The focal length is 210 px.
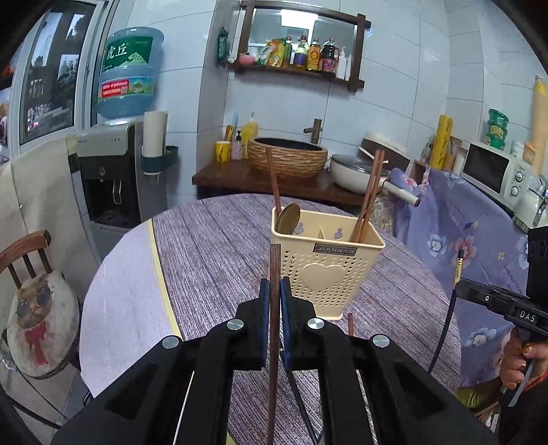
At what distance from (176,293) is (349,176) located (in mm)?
766

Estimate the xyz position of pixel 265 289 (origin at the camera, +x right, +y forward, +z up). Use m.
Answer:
(-0.005, 0.107, -0.031)

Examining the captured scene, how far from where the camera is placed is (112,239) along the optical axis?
714 mm

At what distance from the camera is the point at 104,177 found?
0.59 metres

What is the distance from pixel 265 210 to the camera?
61.2cm

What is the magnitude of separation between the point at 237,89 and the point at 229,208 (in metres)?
0.86

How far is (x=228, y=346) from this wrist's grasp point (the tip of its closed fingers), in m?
0.07

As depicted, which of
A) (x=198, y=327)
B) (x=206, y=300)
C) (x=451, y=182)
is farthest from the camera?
(x=451, y=182)

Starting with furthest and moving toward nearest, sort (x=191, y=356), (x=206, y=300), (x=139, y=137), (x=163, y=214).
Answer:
(x=139, y=137), (x=163, y=214), (x=206, y=300), (x=191, y=356)

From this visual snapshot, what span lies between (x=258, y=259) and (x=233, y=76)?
1.11 m

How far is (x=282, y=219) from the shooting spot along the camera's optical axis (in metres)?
0.25

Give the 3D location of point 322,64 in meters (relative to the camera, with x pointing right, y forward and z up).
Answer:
(0.248, 0.826, 0.867)

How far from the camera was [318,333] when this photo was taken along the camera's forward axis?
69mm

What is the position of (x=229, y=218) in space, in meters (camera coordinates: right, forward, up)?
(-0.118, 0.540, 0.029)

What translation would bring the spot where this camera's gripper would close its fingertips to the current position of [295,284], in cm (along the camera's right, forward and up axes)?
(2.7, 13.4, -3.6)

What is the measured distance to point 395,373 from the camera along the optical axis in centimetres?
4.5

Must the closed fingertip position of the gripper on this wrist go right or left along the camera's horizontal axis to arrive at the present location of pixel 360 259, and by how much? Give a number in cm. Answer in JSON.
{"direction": "right", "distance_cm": 10.5}

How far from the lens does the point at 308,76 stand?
91.9cm

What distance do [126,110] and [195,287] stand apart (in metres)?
0.72

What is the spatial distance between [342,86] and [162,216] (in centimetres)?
115.4

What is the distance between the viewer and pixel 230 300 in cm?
31.9

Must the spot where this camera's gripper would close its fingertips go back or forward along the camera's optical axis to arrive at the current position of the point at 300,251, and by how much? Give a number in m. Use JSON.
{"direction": "forward", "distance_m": 0.103}

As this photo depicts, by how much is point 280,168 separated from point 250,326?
2.658 feet

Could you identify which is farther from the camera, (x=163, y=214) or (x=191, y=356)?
(x=163, y=214)

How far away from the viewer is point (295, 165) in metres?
0.82

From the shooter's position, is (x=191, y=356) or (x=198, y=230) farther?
(x=198, y=230)

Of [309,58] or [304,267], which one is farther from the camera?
[309,58]
